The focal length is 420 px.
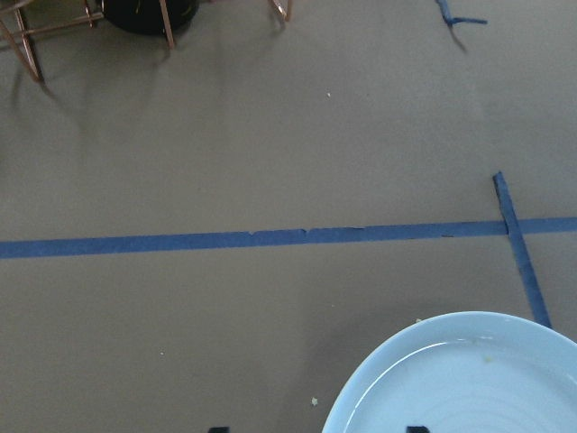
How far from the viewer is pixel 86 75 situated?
272mm

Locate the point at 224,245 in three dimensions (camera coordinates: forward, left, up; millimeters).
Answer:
(240, 37, -15)

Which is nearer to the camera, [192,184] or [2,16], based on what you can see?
[192,184]

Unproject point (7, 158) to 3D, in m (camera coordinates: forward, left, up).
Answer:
(0.244, 0.164, 0.035)

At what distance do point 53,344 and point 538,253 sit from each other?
283 millimetres

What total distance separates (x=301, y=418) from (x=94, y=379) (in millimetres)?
104

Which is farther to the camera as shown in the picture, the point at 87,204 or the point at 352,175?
the point at 352,175

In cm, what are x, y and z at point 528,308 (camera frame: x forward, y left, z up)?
(24.7, -14.2, -5.3)

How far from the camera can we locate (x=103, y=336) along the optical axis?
0.214 meters

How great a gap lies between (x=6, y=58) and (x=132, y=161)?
0.372 ft

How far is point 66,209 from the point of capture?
0.237 m

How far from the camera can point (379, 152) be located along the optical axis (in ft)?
0.908

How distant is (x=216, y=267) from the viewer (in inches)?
9.24

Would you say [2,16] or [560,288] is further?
[2,16]

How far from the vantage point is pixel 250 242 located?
0.243 metres

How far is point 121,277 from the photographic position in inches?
8.91

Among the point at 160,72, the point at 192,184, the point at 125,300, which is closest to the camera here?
the point at 125,300

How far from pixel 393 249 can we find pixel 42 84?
243mm

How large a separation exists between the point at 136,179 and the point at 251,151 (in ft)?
0.235

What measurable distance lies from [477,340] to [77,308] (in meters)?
0.214

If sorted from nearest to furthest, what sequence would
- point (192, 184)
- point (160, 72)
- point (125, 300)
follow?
point (125, 300)
point (192, 184)
point (160, 72)

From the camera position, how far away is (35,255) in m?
0.225

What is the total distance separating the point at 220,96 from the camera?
0.914 feet
